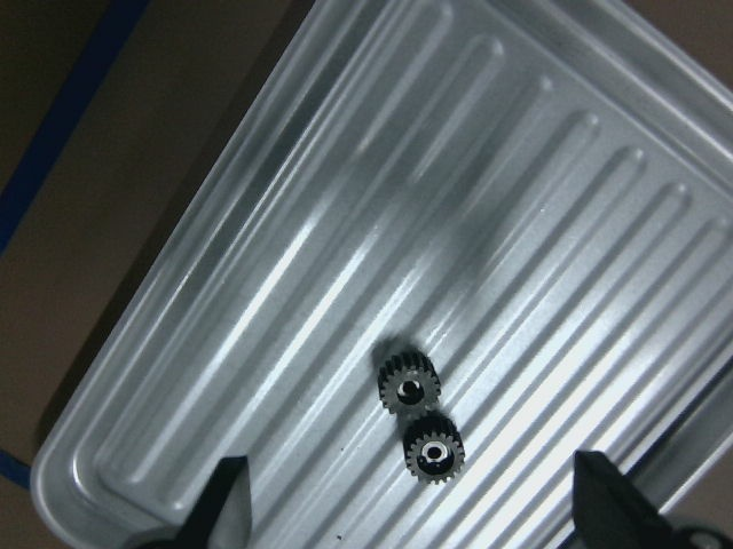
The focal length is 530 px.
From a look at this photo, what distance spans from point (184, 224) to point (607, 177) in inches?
5.67

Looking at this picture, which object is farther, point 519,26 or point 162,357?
point 162,357

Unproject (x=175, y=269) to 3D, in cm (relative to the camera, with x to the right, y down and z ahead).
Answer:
(-6.8, -0.2, 18.7)

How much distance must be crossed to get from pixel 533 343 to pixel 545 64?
0.10 m

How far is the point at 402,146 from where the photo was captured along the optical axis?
0.18 metres

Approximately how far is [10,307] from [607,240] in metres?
0.21

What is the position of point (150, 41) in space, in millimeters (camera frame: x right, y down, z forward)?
(-70, -75, 171)

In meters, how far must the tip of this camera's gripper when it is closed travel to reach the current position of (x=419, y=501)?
0.06

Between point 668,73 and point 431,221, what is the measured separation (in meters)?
0.09

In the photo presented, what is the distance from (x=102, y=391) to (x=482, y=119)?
16.8cm

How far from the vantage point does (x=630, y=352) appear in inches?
7.66

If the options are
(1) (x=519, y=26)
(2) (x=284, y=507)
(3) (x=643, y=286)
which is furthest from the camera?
(2) (x=284, y=507)

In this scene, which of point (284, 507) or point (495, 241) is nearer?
point (495, 241)

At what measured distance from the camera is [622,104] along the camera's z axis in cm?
17.4

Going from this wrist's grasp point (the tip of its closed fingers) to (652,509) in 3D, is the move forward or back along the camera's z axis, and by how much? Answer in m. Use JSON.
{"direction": "back", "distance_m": 0.046}

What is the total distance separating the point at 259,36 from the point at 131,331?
111mm

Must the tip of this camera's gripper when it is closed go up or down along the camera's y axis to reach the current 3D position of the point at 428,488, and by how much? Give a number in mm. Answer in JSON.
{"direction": "down", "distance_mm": 26}

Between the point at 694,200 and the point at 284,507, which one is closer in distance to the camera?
the point at 694,200

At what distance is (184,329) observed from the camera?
19.3cm

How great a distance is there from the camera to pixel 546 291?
0.620 feet

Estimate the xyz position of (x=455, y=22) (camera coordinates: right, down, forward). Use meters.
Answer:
(0.027, -0.080, 0.168)

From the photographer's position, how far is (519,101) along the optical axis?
0.17 metres

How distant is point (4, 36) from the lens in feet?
0.56

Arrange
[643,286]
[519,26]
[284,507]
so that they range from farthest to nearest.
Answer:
[284,507]
[643,286]
[519,26]

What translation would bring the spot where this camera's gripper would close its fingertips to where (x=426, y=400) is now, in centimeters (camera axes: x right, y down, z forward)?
(0.9, -1.3, 2.8)

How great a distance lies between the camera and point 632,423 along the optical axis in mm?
202

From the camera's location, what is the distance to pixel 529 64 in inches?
6.73
